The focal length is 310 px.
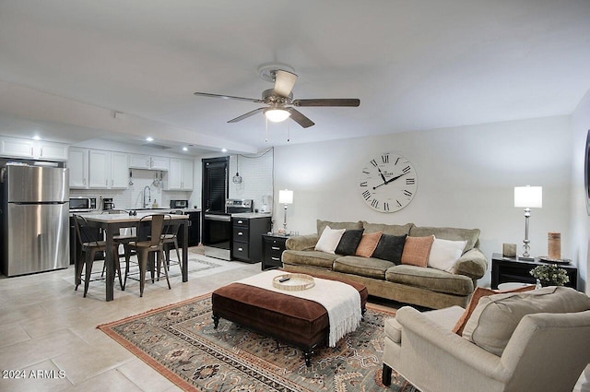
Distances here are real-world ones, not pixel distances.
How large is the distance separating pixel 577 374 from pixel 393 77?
2.36 metres

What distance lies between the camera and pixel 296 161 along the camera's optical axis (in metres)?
5.95

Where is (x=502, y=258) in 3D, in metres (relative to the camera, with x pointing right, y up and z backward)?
(2.29, -0.69, -3.40)

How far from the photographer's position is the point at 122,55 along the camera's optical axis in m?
2.48

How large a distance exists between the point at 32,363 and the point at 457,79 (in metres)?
4.13

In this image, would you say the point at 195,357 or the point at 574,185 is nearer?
the point at 195,357

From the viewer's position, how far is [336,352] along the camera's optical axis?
2529mm

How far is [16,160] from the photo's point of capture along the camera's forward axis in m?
5.06

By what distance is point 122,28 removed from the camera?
207cm

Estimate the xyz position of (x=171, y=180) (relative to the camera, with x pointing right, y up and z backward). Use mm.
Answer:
(-3008, 383, -7543)

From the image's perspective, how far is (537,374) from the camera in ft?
4.74

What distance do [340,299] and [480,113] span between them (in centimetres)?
280

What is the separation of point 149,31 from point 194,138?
10.4 feet

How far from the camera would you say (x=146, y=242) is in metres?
4.08

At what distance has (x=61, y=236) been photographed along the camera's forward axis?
5.12 m

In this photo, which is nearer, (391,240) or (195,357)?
(195,357)

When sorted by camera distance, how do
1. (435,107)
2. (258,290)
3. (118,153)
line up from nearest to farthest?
(258,290) → (435,107) → (118,153)

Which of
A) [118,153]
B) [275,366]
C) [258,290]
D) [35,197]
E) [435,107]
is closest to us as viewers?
[275,366]

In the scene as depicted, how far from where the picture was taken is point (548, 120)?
3.65m

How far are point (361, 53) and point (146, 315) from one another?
3.23 meters

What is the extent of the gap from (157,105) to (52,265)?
342 cm

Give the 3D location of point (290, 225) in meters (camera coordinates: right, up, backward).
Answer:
(-0.08, -0.58, -6.05)

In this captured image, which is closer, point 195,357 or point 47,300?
point 195,357
